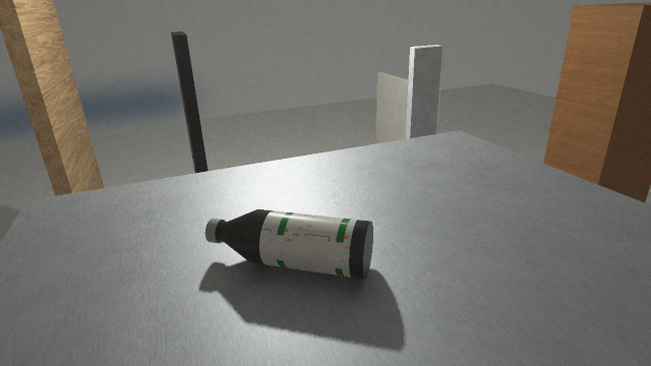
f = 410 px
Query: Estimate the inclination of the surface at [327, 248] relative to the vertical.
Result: 26°
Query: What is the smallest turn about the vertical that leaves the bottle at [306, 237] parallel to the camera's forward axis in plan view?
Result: 73°
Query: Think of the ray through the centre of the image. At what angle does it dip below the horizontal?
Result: 24°
